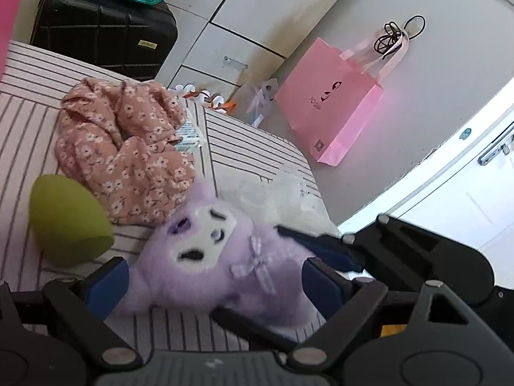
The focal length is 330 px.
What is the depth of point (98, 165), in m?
0.172
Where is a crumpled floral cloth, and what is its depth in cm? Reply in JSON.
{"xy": [123, 148], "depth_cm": 17.9}
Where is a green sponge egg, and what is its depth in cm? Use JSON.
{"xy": [64, 218], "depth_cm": 14.5}
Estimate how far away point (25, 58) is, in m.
0.228
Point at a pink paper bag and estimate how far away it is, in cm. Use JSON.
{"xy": [332, 109], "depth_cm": 79.7}
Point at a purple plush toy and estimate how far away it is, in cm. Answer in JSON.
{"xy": [210, 261], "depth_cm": 14.1}
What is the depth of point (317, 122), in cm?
83.3
